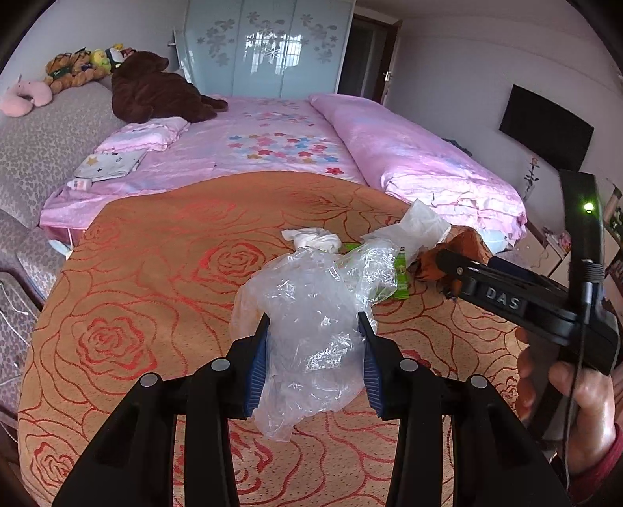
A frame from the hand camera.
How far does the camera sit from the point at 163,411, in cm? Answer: Depth: 5.3 cm.
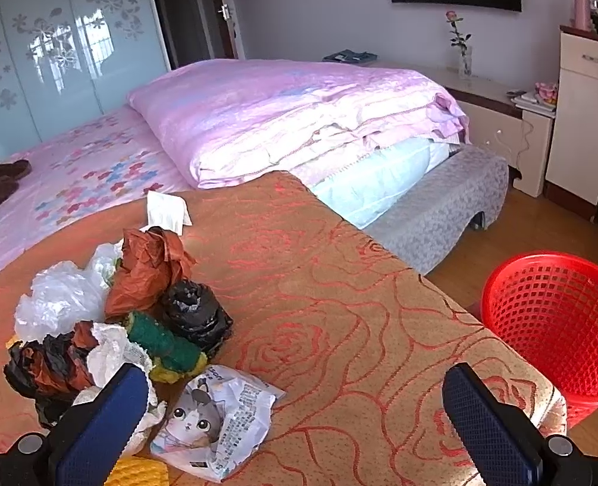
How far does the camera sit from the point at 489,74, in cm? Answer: Depth: 169.0 cm.
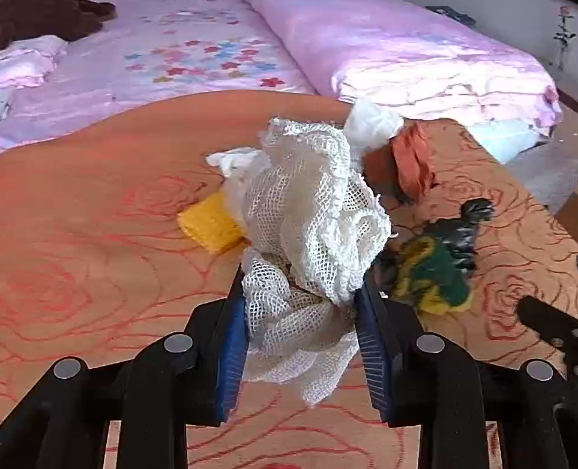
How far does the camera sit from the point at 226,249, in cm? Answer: Depth: 27.1 cm.
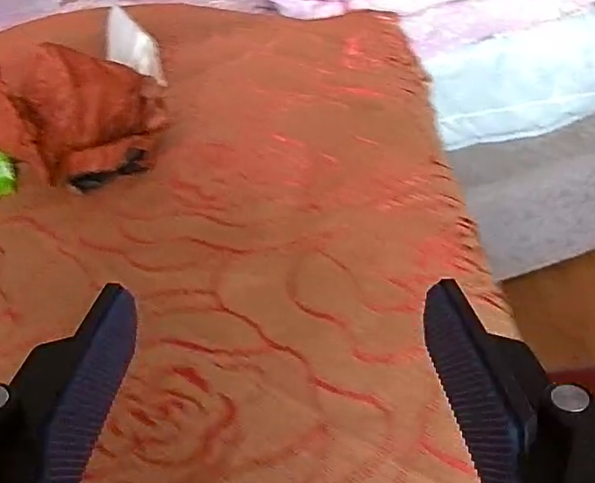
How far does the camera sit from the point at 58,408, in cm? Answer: Depth: 7.7 cm.
